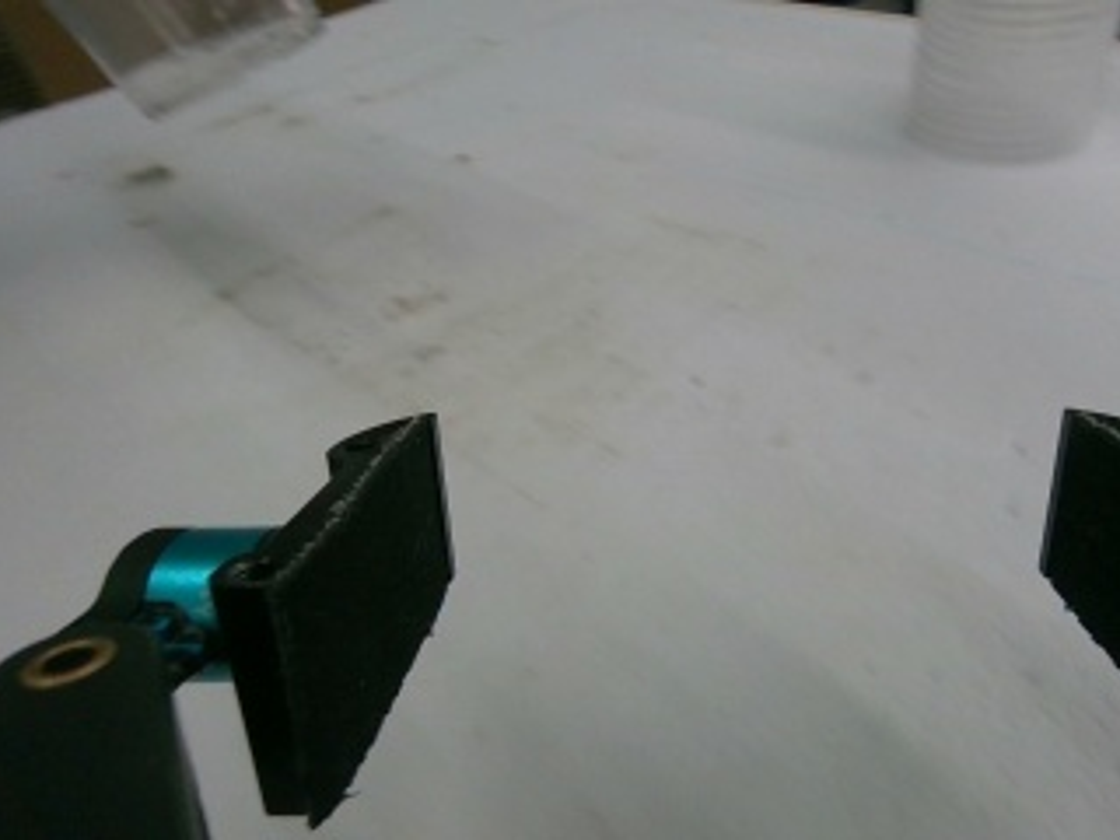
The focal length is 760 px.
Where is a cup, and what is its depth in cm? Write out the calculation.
Location: (1013, 54)
Edge pixels: (915, 80), (1104, 80)
Size in the image = 1104 - 915 = 189 px
Real size ≈ 6.5 cm
Depth = focal length · real size / size in the image = 760 · 6.5 / 189 = 26.1 cm
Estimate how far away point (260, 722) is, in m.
0.07
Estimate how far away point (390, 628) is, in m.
0.08
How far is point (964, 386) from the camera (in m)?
0.20
